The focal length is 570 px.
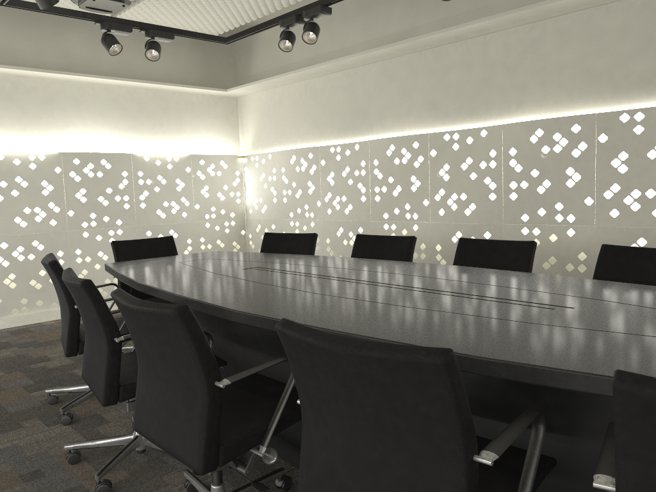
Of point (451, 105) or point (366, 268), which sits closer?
point (366, 268)

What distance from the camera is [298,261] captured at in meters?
2.97

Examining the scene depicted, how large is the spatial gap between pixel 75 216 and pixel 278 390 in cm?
363

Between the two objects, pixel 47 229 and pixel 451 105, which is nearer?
pixel 451 105

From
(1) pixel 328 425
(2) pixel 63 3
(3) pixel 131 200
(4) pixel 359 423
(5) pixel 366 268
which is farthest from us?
(3) pixel 131 200

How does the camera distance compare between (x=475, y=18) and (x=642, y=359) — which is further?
(x=475, y=18)

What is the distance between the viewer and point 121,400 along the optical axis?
77.8 inches

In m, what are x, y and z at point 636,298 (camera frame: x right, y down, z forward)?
(0.95, 0.16, 1.76)

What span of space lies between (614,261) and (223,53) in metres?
4.63

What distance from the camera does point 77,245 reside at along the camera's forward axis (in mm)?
4808

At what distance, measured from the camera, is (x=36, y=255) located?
4.58 meters

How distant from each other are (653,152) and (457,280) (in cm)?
171

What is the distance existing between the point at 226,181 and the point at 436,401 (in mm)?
5022

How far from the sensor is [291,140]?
5.39 m

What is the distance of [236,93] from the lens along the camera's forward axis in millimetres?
5745

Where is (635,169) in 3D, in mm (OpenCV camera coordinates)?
(1698, -423, 3141)

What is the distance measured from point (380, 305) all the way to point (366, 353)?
0.80 meters

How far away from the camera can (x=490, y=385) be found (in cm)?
153

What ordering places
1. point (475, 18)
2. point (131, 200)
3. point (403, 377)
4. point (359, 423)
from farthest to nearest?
point (131, 200) → point (475, 18) → point (359, 423) → point (403, 377)

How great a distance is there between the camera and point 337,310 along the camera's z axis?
1.74 m

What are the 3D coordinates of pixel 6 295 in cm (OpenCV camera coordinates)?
(-252, 38, 446)

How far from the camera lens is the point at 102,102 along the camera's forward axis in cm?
502

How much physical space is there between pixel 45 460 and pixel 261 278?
1.11 meters
